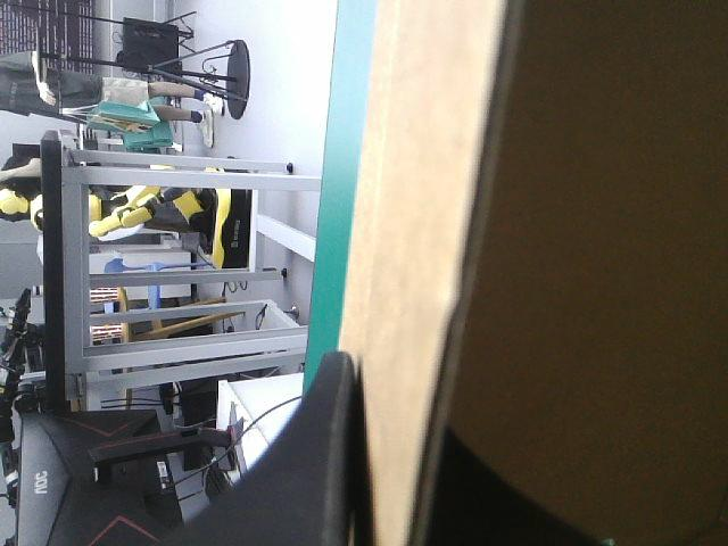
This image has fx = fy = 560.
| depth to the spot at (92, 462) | 1.52 m |
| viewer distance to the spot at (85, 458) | 1.52 m |
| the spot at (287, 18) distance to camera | 2.86 m |
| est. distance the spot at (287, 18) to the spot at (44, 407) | 2.08 m |
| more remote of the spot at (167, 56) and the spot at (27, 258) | the spot at (167, 56) |
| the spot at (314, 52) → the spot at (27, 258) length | 2.88 m |
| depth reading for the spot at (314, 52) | 2.55 m |
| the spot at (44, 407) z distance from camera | 1.70 m |
